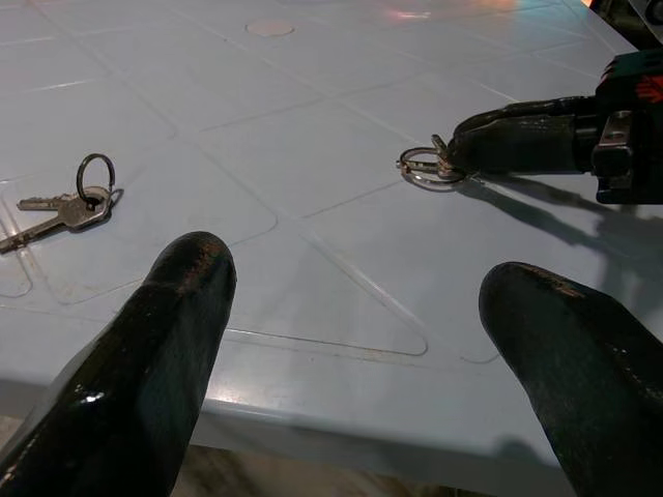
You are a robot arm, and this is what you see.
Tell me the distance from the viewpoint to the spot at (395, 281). 19.0 cm
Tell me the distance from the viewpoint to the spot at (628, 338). 6.6 cm
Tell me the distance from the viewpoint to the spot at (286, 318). 17.4 cm
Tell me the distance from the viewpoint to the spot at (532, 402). 8.5 cm
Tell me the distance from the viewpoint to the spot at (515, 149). 19.8 cm
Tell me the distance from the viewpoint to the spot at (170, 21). 42.7 cm
